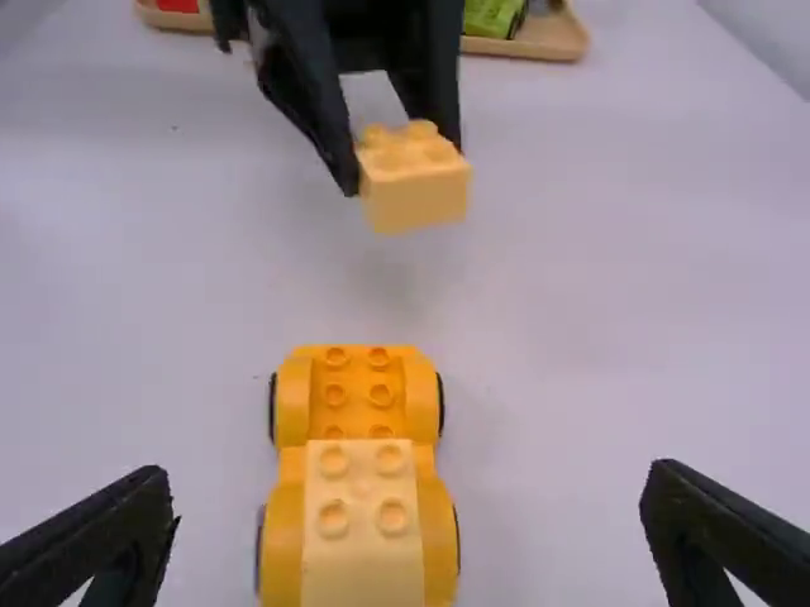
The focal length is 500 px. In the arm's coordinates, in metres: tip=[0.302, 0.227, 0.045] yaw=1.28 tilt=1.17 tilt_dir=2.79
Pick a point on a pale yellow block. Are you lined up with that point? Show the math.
Pale yellow block: at (361, 557)
Spot straight below the gripper: (387, 558)
Error right in the image ≈ -0.006 m
Error up in the image ≈ 0.000 m
Image right, in the arm's axes = (cos(yaw), sin(yaw)) = (cos(1.28), sin(1.28)) = (0.287, 0.958)
Image up, in the arm's axes = (-sin(yaw), cos(yaw)) = (-0.958, 0.287)
Move = error right × image right + error up × image up = -0.006 × (0.287, 0.958) + 0.000 × (-0.958, 0.287) = (-0.002, -0.006) m
Goal = tip + move = (0.302, 0.227) + (-0.002, -0.006) = (0.300, 0.221) m
Length of the move = √((-0.002)² + (-0.006)²) = 0.006 m
Lined up (within 0.02 m)? 0.006 < 0.02, so yes
